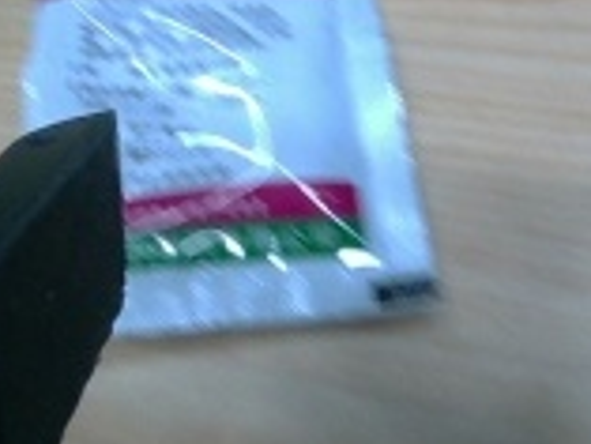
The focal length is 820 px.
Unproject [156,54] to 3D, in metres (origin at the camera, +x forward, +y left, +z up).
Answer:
(0.160, 0.028, 0.033)

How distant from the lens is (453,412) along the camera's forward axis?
0.422 ft

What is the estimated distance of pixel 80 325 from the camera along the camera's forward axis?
86 millimetres

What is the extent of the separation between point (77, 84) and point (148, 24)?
1.9cm

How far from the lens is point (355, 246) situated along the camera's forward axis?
138 mm

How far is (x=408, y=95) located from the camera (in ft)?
0.513

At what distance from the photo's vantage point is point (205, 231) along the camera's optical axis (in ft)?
0.463

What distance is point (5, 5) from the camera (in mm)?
176

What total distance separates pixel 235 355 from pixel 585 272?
0.060m

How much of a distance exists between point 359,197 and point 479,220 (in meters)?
0.022

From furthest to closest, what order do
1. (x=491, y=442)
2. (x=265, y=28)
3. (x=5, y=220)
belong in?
1. (x=265, y=28)
2. (x=491, y=442)
3. (x=5, y=220)

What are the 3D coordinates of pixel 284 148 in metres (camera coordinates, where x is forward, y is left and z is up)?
(0.147, 0.002, 0.014)

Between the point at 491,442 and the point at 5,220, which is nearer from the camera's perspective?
the point at 5,220

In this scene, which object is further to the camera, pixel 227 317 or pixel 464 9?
pixel 464 9

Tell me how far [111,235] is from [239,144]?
58mm

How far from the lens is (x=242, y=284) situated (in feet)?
0.449

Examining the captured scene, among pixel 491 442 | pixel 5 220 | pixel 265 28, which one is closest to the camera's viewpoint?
pixel 5 220

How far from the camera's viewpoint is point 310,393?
13.2 cm

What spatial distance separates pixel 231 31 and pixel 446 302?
0.225 feet

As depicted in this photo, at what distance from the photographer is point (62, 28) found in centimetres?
16.7

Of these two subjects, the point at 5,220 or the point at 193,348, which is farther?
the point at 193,348

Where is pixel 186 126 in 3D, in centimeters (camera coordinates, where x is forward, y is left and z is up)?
(15.1, 2.0, 1.8)

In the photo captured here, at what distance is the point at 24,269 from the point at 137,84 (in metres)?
0.091
